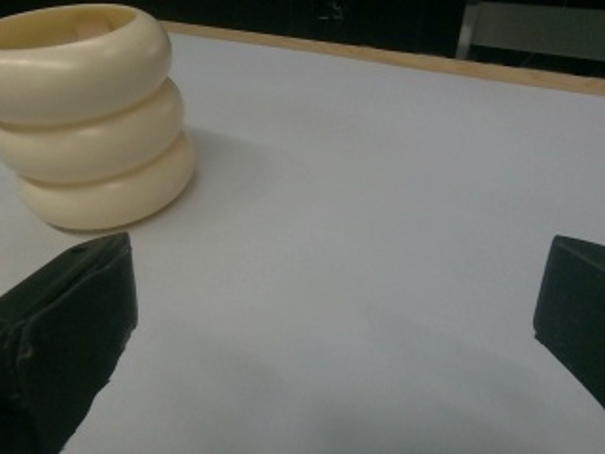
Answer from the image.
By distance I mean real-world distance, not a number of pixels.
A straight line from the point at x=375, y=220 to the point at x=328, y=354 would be 4 in long.
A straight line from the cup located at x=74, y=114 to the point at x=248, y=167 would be 5 in long.
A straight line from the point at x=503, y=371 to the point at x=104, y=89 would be 8 in long.
